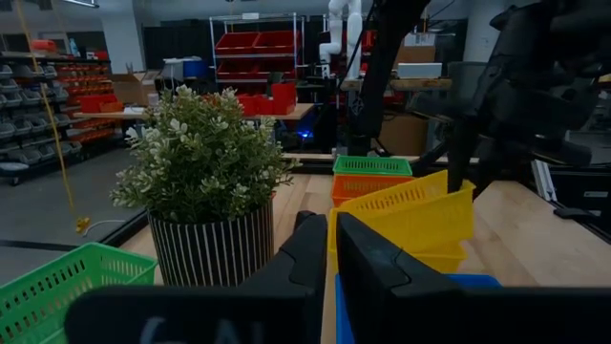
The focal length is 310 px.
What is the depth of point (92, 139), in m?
3.328
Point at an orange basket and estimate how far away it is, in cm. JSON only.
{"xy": [353, 185], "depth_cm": 58.1}
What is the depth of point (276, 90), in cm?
183.3
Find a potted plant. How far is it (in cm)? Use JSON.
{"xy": [208, 170], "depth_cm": 27.6}
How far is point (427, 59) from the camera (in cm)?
192.2
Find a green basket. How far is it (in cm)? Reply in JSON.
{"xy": [368, 163], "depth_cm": 68.0}
